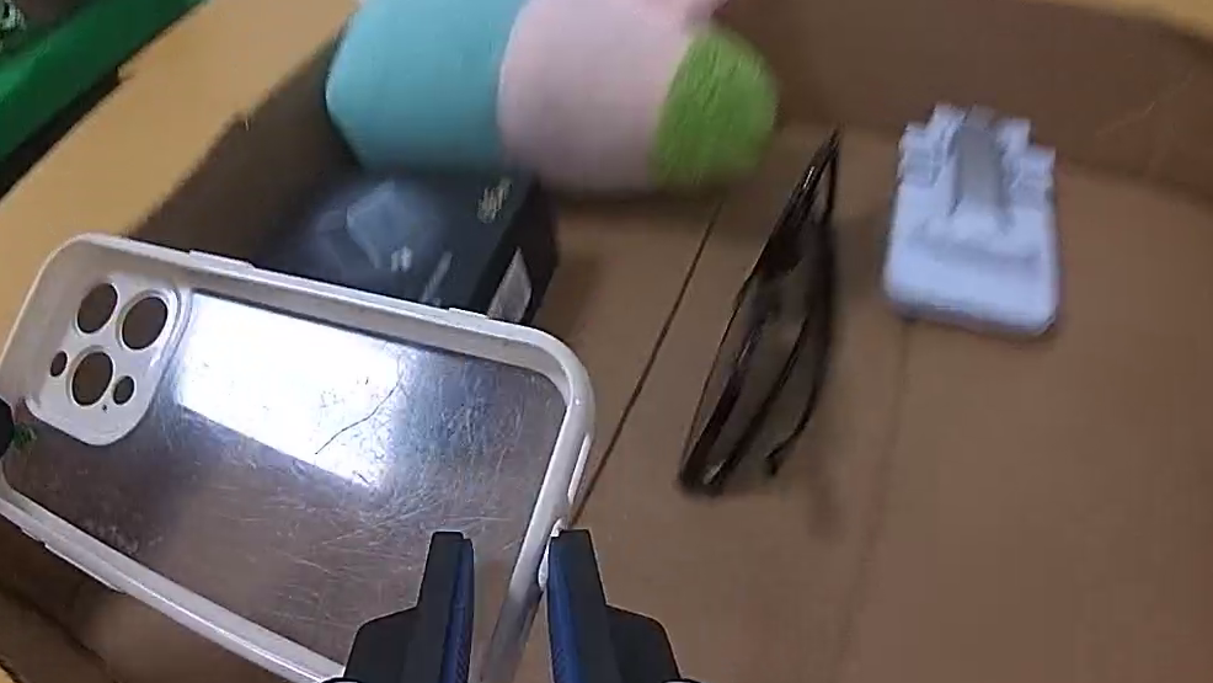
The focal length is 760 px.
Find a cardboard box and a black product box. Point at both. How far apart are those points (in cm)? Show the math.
Cardboard box: pixel (1109, 670), depth ≈ 14.4 cm
Black product box: pixel (439, 241), depth ≈ 25.1 cm
Offset across the image ≈ 22.3 cm
Depth offset = 25.1 - 14.4 = 10.7 cm
Distance = √(offset across the image² + depth offset²) = √(22.3² + 10.7²) = 24.7 cm
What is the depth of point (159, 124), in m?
0.53
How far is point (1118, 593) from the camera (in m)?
0.15
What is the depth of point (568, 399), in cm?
13.4
